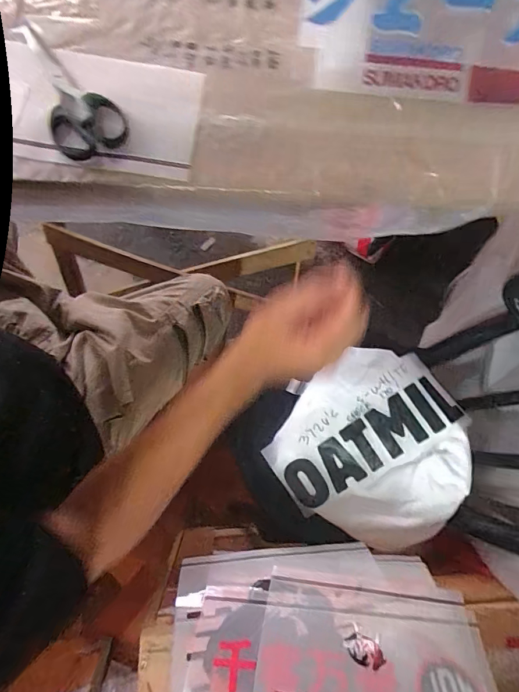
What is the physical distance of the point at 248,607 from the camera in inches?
18.87

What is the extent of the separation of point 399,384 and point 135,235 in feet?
3.17

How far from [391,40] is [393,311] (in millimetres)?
459

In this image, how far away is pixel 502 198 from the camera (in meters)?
0.40

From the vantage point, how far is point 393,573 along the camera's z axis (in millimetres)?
528

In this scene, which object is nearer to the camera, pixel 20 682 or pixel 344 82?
pixel 344 82

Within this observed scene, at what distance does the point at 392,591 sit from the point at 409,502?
150 millimetres

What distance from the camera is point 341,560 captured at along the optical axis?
1.799 feet

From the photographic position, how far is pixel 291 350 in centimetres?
32.9

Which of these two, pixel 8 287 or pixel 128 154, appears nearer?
pixel 128 154

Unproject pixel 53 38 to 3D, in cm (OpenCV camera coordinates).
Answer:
(-22.0, -32.8, 41.6)

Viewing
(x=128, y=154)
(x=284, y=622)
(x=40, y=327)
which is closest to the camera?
(x=128, y=154)

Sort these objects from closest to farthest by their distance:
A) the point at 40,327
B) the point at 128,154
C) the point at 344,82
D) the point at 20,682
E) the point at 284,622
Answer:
1. the point at 128,154
2. the point at 344,82
3. the point at 284,622
4. the point at 40,327
5. the point at 20,682

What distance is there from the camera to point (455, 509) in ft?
1.96

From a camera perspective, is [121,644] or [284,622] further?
[121,644]

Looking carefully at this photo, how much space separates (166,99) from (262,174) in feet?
0.43

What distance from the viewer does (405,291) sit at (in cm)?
74.1

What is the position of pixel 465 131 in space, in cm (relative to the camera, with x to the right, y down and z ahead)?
(22.3, -23.2, 42.3)

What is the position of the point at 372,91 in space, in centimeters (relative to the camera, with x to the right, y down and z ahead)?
(12.2, -27.6, 42.2)

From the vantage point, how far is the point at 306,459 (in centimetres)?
63.4

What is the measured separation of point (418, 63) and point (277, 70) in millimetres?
150

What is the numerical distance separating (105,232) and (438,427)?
108.5 cm

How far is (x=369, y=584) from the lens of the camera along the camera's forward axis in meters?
0.51
